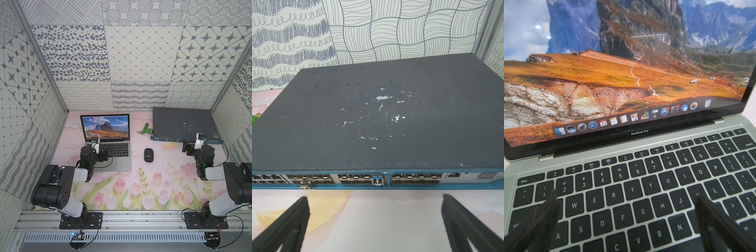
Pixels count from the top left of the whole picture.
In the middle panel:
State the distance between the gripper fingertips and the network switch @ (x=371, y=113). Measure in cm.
roughly 15.3 centimeters

